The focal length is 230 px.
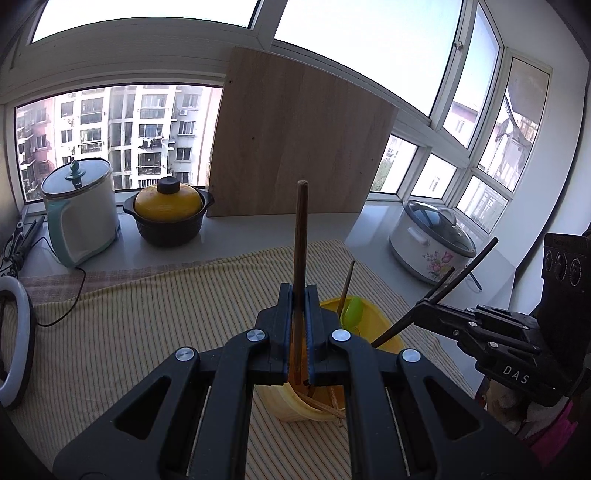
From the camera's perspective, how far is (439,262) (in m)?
0.509

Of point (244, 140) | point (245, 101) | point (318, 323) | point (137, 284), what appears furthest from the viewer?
point (244, 140)

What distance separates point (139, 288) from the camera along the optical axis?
31.4 cm

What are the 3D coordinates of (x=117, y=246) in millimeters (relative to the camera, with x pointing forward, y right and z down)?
(367, -373, 28)

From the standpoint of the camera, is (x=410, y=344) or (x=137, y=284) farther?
(x=410, y=344)

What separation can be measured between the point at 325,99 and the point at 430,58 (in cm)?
69.8

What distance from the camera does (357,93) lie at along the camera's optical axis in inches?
21.13

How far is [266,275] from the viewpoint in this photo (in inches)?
17.32

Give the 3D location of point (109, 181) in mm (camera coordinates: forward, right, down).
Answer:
(321, -360, -99)

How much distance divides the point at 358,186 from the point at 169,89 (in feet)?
2.141

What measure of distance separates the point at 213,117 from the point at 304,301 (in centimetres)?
55.3

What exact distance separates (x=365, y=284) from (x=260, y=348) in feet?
1.517

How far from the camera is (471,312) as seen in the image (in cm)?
13.7

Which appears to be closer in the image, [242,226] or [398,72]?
[242,226]

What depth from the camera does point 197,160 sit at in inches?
21.71

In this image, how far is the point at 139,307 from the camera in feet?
0.948

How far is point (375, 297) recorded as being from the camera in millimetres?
470

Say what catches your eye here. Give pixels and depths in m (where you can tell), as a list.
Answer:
- striped yellow cloth (147,332): 0.263 m
- yellow container (372,317): 0.252 m
- floral rice cooker (430,240): 0.506 m
- brown wooden chopstick (300,236): 0.108 m
- yellow-lidded clay pot (168,214): 0.379 m
- kettle (79,210)
